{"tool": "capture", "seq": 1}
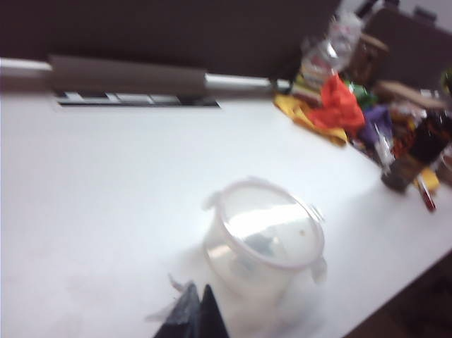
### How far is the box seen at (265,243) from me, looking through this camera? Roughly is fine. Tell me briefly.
Along the camera's viewing axis, the box seen at (265,243) is 42 cm out.

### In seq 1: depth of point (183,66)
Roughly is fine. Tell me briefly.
Relative to the camera, point (183,66) sits at a depth of 81 cm.

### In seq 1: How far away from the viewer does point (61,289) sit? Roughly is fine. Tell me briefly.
Measured from the camera, point (61,289) is 35 cm away.

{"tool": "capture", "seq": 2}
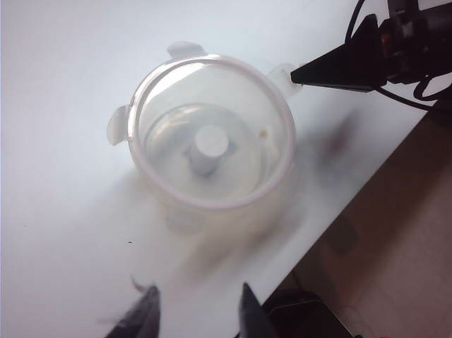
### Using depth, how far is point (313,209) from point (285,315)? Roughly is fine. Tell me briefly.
The distance from point (313,209) to point (285,315) is 68 cm.

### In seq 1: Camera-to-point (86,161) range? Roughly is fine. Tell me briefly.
Looking through the camera, point (86,161) is about 52 cm away.

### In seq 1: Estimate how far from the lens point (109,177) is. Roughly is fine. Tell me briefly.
The range from the camera to point (109,177) is 51 cm.

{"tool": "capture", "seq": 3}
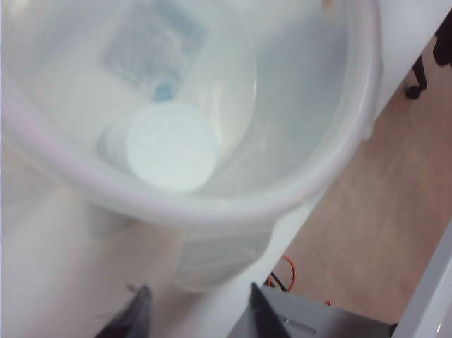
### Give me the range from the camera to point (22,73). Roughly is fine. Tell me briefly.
In this image, the depth of point (22,73) is roughly 14 cm.

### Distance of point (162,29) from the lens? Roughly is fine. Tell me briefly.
Point (162,29) lies at roughly 17 cm from the camera.

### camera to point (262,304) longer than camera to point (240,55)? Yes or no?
no

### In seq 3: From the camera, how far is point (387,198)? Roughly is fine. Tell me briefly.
The z-distance from the camera to point (387,198) is 155 cm.

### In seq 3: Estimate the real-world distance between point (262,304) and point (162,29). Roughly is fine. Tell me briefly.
The actual distance between point (262,304) and point (162,29) is close to 15 cm.

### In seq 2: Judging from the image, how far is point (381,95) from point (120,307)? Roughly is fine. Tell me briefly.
Point (120,307) lies at a distance from point (381,95) of about 43 cm.

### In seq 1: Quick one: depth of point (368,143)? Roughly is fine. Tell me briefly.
Looking through the camera, point (368,143) is about 97 cm away.

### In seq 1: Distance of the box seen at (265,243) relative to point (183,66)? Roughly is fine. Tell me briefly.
The Euclidean distance from point (183,66) to the box seen at (265,243) measures 56 cm.

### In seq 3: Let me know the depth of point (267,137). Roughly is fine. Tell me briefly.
Relative to the camera, point (267,137) sits at a depth of 21 cm.

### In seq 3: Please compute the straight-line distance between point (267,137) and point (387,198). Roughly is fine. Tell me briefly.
A straight line from point (267,137) to point (387,198) would be 153 cm long.

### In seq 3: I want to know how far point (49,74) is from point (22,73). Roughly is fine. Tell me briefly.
The real-world distance between point (49,74) and point (22,73) is approximately 1 cm.

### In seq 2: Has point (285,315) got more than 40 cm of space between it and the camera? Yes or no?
yes

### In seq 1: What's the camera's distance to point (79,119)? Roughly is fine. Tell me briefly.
The camera sees point (79,119) at a depth of 59 cm.

